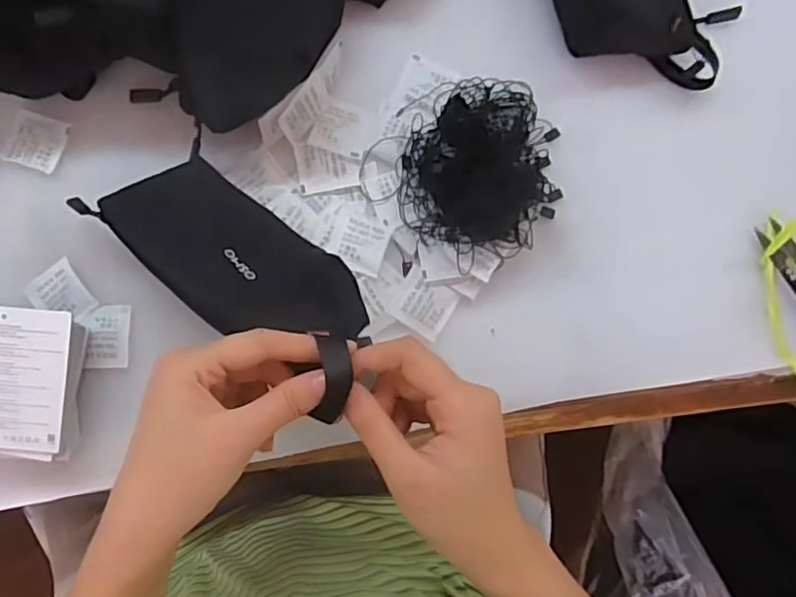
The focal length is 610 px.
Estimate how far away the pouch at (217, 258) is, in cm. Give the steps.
Edges: (68, 199), (330, 425)
Actual size ≈ 21.0 cm
Size in the image = sqrt((330 - 68)^2 + (425 - 199)^2) = 346 px
Depth = focal length * actual size / size in the image = 610 * 21.0 / 346 = 37.0 cm
